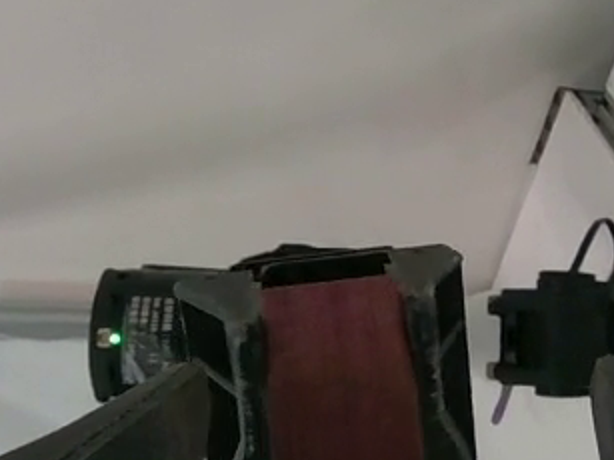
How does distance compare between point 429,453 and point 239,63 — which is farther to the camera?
point 239,63

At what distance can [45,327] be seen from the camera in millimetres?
833

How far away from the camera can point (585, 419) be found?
0.70m

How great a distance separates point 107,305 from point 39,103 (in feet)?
1.48

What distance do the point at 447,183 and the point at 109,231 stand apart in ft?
1.14

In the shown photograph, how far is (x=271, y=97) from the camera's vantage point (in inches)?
29.45

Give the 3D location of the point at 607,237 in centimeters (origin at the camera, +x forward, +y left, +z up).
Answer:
(67.5, -26.6, -0.5)

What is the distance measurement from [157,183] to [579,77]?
0.43 meters

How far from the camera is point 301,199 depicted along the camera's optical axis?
2.695 feet

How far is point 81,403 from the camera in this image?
1.07 metres

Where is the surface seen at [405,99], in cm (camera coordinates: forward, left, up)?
(77.0, -9.6, 12.7)

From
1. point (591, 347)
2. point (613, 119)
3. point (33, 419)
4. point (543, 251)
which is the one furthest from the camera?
point (33, 419)

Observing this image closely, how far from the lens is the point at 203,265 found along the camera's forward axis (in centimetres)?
85.5

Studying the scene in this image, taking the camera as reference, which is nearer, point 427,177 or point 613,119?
point 613,119

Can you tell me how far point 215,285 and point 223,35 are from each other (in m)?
0.53

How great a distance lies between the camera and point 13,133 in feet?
2.42

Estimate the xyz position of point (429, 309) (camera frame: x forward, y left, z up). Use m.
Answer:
(0.164, -0.026, -0.017)

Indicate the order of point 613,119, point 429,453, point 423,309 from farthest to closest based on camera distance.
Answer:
1. point 613,119
2. point 429,453
3. point 423,309

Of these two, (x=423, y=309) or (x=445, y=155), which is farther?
(x=445, y=155)

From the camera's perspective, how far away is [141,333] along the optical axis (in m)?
0.32

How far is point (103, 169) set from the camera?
0.77 metres

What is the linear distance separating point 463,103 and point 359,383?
0.66 m

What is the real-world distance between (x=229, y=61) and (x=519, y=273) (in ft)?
1.26
